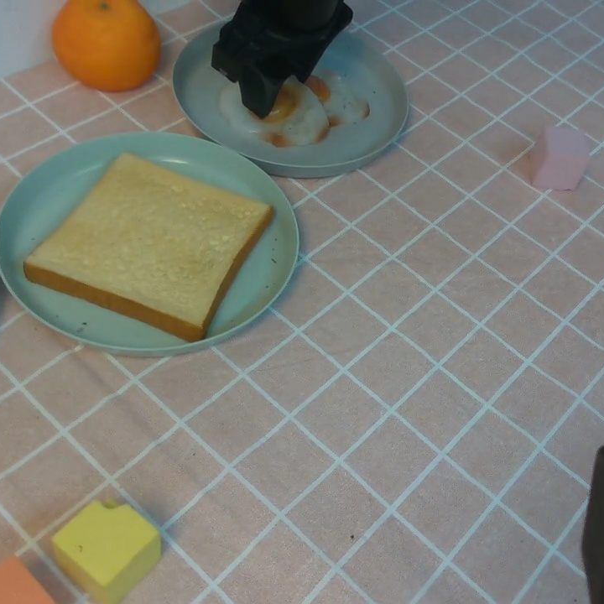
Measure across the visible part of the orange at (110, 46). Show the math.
Physical span ≈ 7.7 cm
Edge pixels: (52, 46), (159, 46)
Span in the image = 159 - 52 = 107 px
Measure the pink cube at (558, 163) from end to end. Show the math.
Physical span ≈ 4.8 cm
Edge pixels: (556, 190), (562, 127)
Span in the image = √((562 - 556)² + (190 - 127)²) = 63 px
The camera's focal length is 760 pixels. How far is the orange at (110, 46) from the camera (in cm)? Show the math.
Depth = focal length · physical span / span in the image = 760 · 7.7 / 107 = 54.7 cm
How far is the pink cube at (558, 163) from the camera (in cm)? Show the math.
Depth = focal length · physical span / span in the image = 760 · 4.8 / 63 = 57.9 cm
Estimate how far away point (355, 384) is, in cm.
46.9
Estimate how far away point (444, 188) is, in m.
0.589
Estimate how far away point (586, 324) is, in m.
0.529
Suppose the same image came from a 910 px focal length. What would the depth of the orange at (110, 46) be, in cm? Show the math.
Depth = focal length · physical span / span in the image = 910 · 7.7 / 107 = 65.5 cm
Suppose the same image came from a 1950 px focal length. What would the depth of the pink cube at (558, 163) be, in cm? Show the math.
Depth = focal length · physical span / span in the image = 1950 · 4.8 / 63 = 148.6 cm
